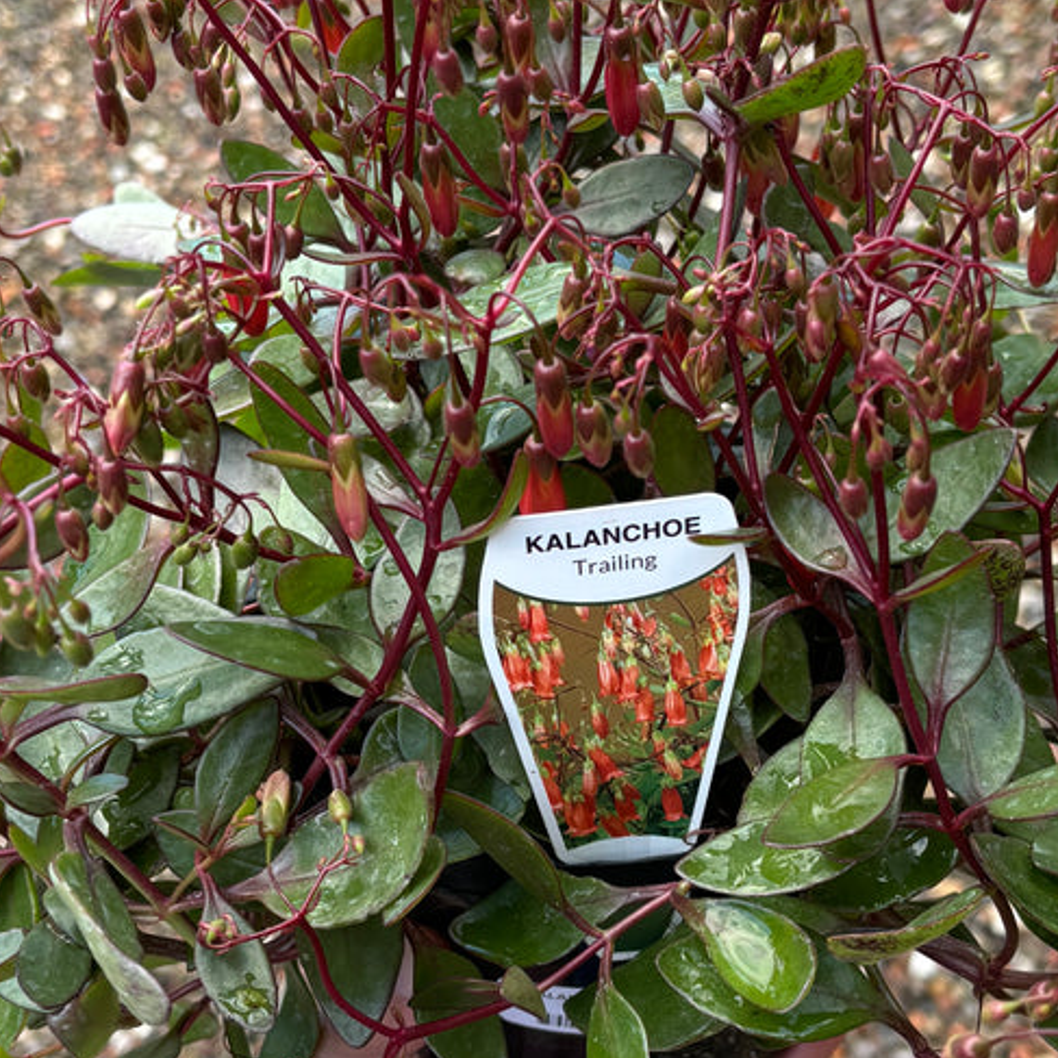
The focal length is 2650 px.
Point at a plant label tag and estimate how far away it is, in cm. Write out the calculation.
Location: (615, 665)
Opposite edges: (613, 861), (620, 505)
Size in the image = √((620 - 613)² + (861 - 505)²) = 356 px
Physical size ≈ 8.5 cm
Depth = focal length × physical size / size in the image = 2650 × 8.5 / 356 = 63.3 cm
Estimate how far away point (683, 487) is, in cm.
62.8
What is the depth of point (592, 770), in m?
0.655
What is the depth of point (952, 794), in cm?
62.9
